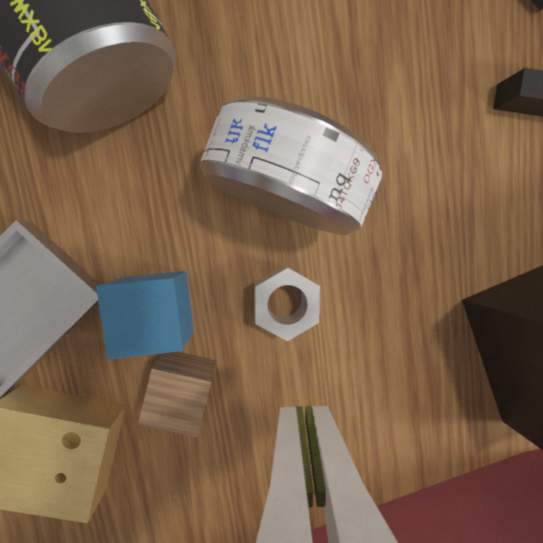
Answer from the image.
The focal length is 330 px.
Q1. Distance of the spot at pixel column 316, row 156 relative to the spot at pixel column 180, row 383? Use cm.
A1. 13.8

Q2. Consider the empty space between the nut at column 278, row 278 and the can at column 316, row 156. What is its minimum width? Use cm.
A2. 2.8

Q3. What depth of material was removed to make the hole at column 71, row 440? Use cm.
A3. 0.6

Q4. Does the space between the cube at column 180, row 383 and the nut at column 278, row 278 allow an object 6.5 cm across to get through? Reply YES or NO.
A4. NO

